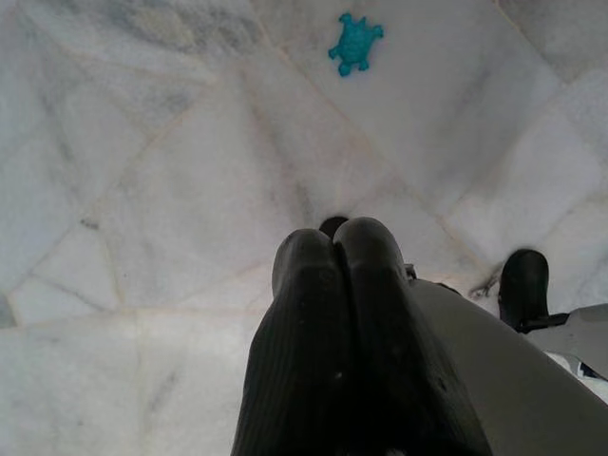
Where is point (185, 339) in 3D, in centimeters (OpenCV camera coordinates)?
(-20.3, 18.7, 65.5)

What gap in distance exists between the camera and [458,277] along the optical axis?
24.85 inches

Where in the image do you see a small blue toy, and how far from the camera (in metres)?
(353, 43), 0.587 metres

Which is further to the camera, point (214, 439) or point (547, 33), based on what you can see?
point (214, 439)

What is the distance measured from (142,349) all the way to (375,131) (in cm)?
52.6

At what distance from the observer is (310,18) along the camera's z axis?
59.4cm

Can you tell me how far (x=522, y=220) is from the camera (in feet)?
2.021

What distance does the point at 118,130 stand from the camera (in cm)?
62.6

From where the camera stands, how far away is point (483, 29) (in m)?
0.587

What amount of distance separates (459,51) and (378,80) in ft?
0.424

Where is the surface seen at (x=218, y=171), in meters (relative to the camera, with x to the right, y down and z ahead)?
(-0.140, -0.091, 0.624)

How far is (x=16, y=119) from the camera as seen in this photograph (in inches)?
24.98

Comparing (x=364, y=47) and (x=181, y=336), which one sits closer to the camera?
(x=364, y=47)

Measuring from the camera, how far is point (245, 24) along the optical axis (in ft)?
1.969

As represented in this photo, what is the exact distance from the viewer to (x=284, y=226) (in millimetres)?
629

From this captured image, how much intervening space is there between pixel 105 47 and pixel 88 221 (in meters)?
0.281

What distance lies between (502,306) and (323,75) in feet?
1.525
